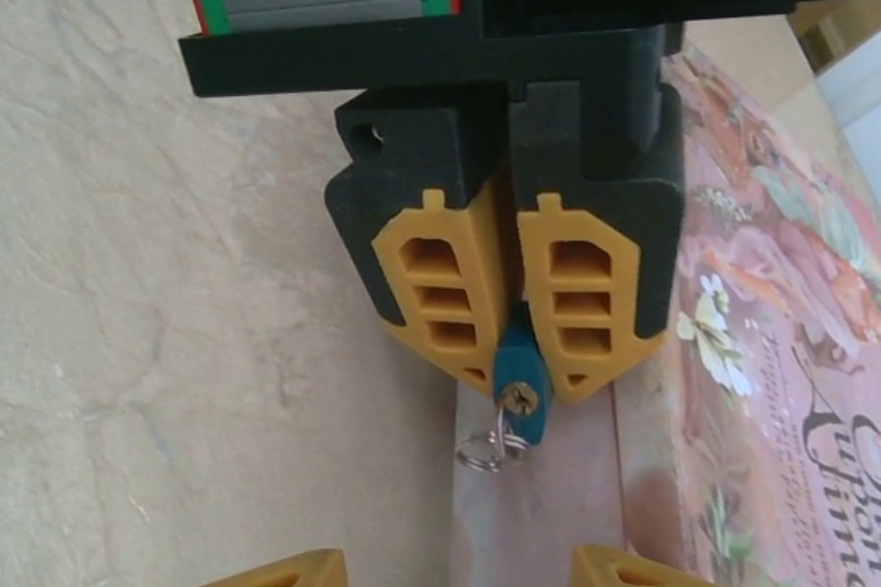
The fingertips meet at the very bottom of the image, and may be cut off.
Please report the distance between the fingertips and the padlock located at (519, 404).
49 millimetres.
